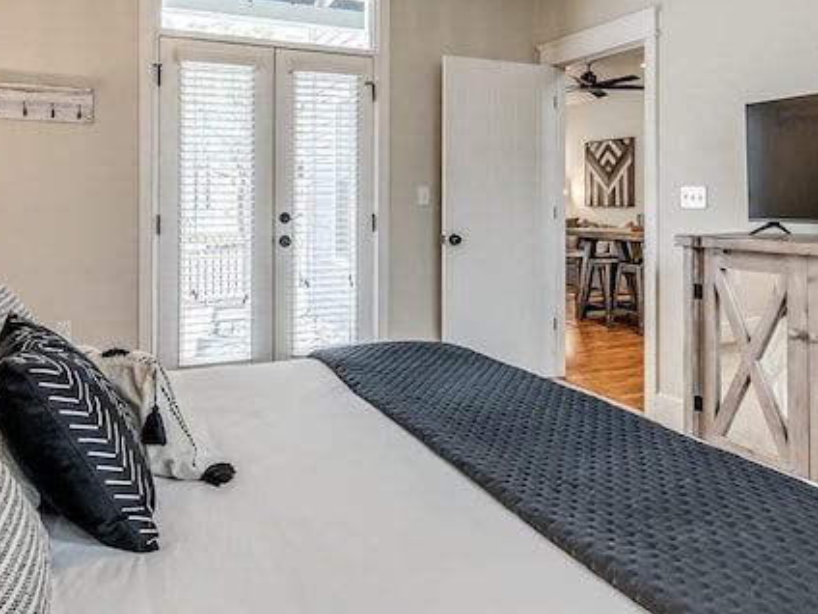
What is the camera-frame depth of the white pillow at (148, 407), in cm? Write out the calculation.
Edges: (114, 348), (212, 485)
Real span parallel to the image plane ≈ 35.2 cm
Span in the image = √((212 - 114)² + (485 - 348)²) = 168 px
Focal length ≈ 690 px
Depth = focal length × real span / span in the image = 690 × 35.2 / 168 = 144.6 cm
